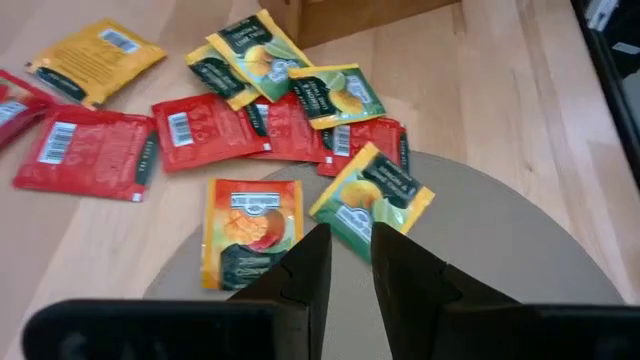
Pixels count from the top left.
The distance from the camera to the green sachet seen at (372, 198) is 240 mm.
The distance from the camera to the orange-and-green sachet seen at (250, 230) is 216 mm.
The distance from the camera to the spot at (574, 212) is 285 mm.
